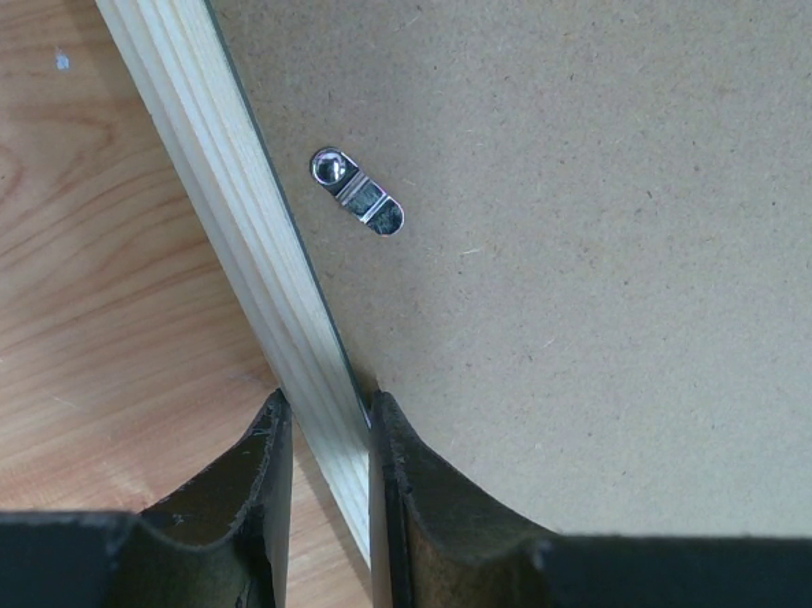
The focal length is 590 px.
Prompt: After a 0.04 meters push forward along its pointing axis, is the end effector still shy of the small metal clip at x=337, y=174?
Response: no

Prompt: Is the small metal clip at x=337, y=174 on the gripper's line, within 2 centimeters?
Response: no

